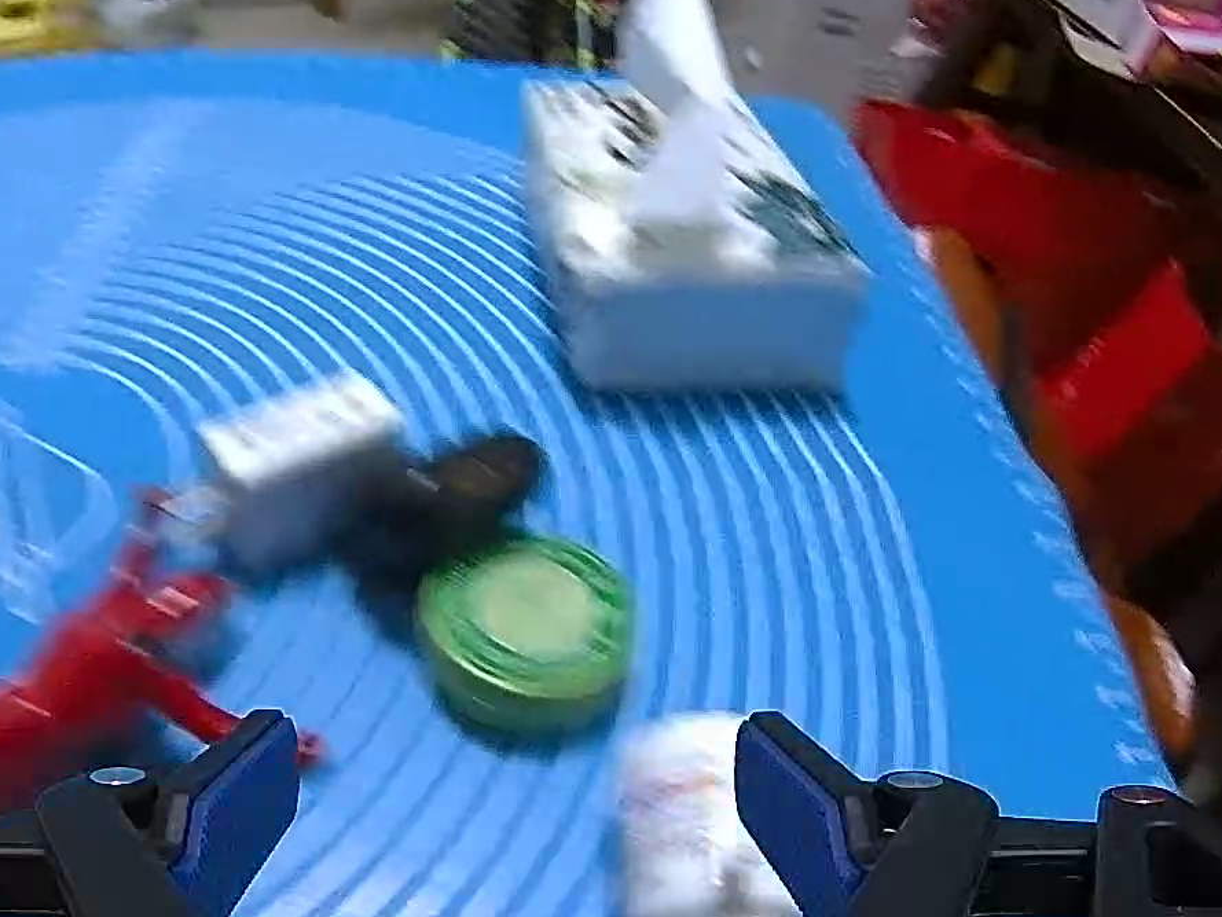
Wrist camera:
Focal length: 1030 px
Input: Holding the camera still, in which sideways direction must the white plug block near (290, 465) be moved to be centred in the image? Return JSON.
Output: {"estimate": "right"}
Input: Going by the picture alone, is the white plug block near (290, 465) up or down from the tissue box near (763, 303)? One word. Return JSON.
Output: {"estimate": "down"}
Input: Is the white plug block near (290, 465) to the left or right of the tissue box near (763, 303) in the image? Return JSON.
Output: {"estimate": "left"}
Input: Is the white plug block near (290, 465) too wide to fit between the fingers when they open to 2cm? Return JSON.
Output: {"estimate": true}
